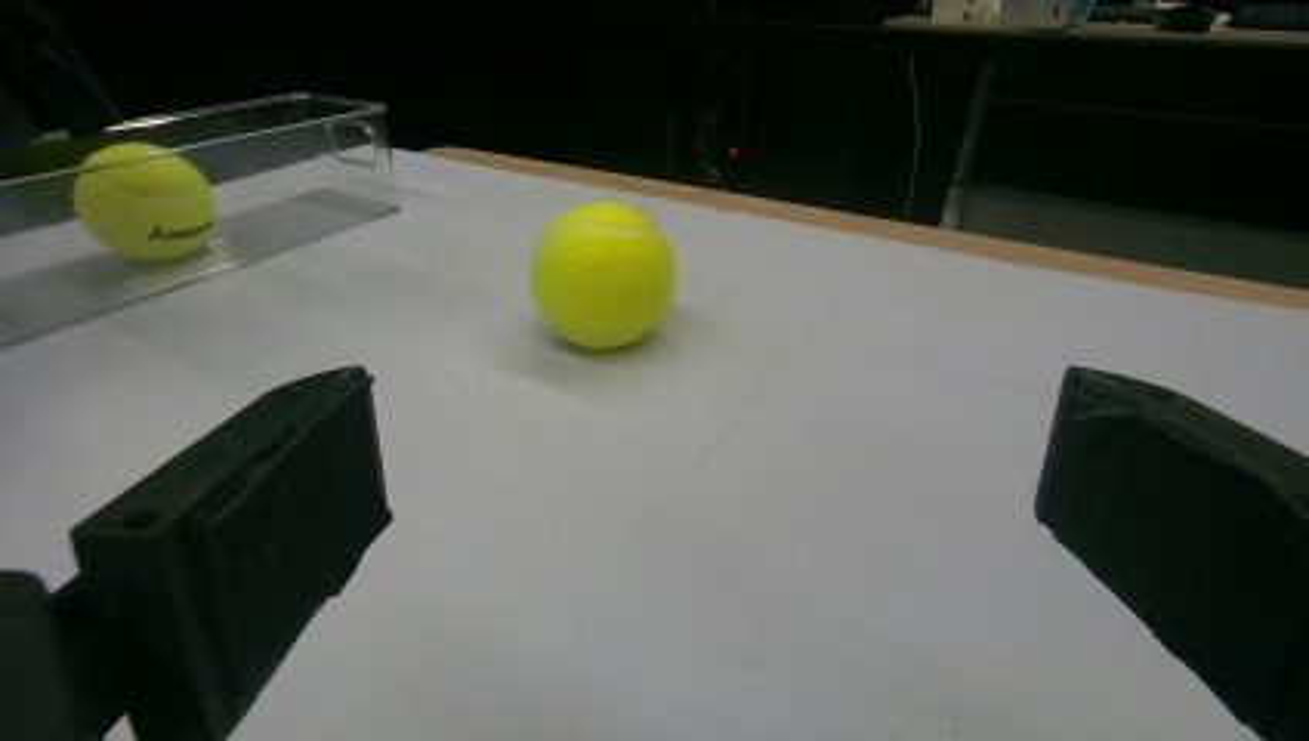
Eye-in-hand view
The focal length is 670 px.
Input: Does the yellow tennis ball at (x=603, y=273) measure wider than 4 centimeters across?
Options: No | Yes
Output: Yes
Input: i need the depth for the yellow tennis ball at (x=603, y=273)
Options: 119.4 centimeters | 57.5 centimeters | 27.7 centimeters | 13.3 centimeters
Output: 27.7 centimeters
